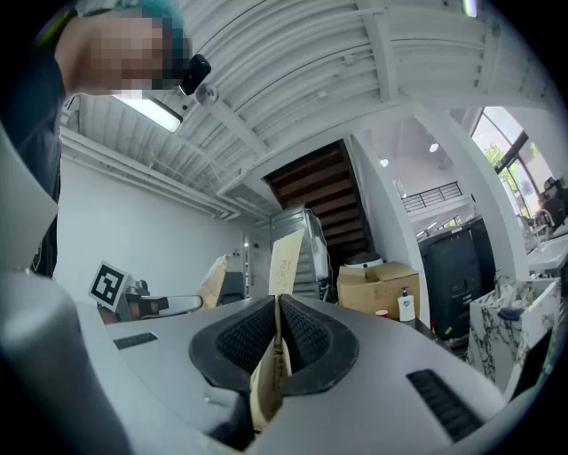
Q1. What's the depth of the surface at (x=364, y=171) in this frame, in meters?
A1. 1.517 meters.

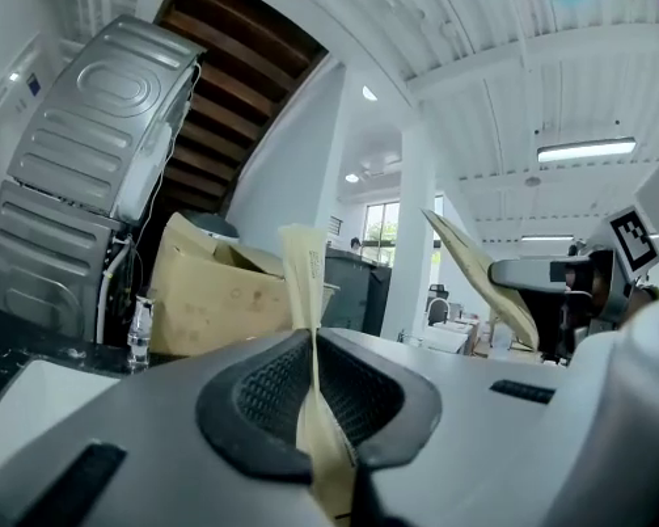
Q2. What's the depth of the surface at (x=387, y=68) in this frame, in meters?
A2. 1.025 meters.

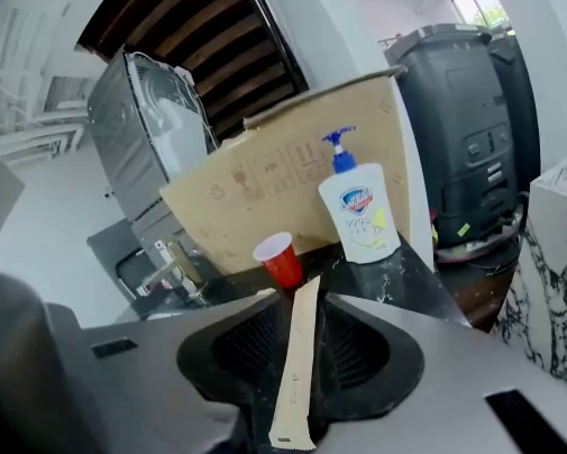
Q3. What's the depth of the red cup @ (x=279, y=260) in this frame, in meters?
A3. 0.263 meters.

